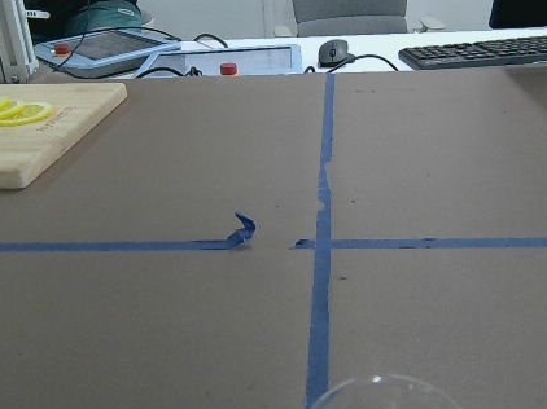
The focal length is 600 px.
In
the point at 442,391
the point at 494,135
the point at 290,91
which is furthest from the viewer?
the point at 290,91

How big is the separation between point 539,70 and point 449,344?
0.517 m

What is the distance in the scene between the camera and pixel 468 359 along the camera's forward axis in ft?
0.940

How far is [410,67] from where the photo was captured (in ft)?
3.663

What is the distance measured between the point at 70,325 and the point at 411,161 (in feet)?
0.955

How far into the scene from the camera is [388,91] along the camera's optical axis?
2.152 ft

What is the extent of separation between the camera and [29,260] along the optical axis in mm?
389

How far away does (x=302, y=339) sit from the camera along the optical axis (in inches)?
12.08

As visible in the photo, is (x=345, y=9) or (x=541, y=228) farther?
(x=345, y=9)

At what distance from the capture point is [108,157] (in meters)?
0.534

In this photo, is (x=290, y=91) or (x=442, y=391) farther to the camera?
(x=290, y=91)

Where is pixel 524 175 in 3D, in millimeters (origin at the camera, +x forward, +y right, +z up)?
(453, 193, 22)

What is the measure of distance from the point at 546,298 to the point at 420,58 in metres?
0.850

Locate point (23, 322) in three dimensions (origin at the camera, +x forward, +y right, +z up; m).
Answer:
(0.334, -0.134, -0.064)

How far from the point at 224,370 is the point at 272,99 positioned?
41.3 cm

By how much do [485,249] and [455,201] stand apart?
0.064m

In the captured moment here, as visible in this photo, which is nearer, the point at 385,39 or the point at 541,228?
the point at 541,228

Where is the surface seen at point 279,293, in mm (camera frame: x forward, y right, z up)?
(342, 3, -50)

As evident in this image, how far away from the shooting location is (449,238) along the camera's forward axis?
0.381 m

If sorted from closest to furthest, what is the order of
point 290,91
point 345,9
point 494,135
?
point 494,135
point 290,91
point 345,9

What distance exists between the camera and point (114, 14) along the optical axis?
1.600 metres

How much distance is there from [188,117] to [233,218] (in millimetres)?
226

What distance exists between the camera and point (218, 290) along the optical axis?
0.348 meters
